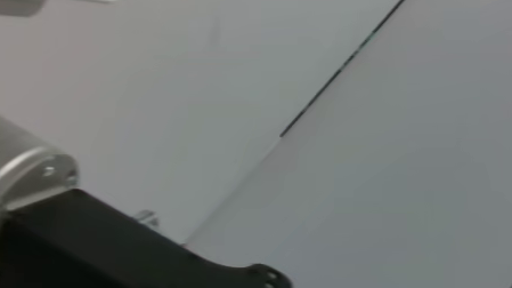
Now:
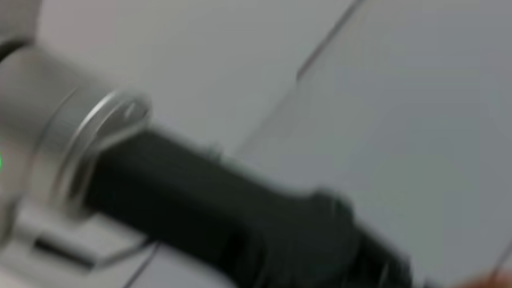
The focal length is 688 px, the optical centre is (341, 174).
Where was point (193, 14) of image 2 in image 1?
[171, 77]
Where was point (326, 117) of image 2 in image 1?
[301, 186]
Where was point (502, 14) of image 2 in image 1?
[480, 93]
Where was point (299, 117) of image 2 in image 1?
[274, 185]
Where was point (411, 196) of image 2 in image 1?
[382, 271]
